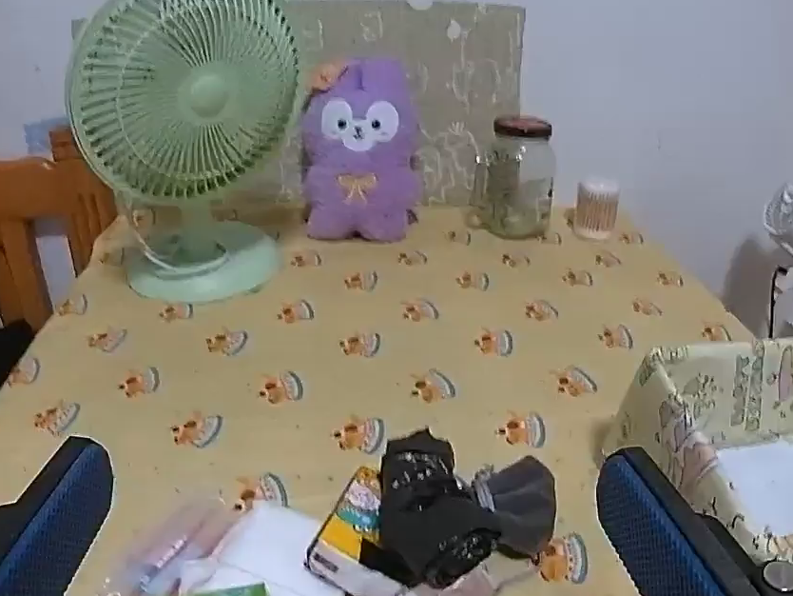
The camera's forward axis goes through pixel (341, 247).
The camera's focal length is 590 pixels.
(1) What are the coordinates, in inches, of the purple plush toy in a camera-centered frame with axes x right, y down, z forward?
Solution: 0.3, -7.2, 26.3
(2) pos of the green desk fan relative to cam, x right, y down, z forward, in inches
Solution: -5.2, -6.1, 17.1
